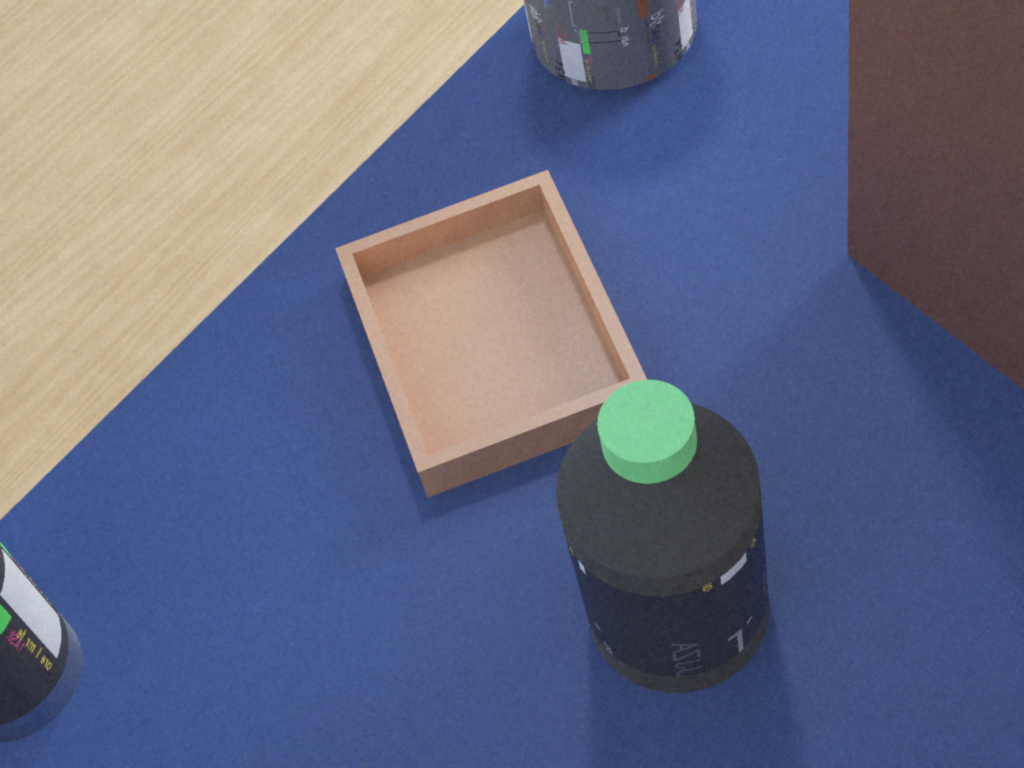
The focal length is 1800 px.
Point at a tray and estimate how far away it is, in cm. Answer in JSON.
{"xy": [489, 330], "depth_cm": 74.6}
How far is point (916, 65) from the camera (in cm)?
61.2
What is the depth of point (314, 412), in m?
0.741
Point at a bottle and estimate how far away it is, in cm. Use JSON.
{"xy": [666, 538], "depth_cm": 56.8}
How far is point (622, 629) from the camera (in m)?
0.616
